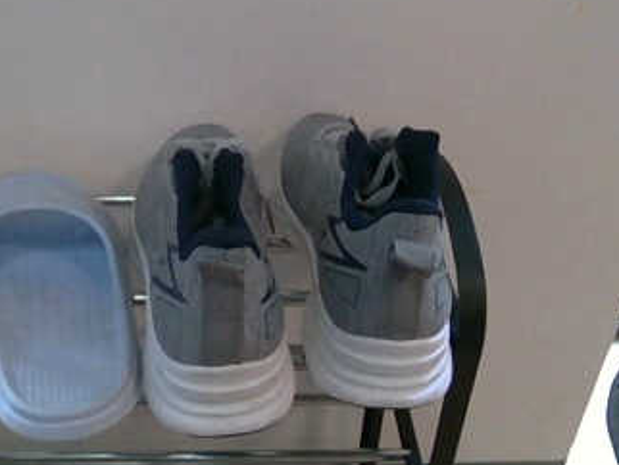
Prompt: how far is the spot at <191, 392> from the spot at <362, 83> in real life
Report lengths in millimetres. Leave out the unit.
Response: 297

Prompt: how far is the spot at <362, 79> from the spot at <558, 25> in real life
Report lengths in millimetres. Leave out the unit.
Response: 152

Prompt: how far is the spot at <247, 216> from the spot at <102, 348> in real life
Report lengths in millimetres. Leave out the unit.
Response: 133

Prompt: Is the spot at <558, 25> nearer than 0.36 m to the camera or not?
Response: no

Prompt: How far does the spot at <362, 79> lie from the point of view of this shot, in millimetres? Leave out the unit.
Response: 601

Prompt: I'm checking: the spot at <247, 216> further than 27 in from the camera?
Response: no

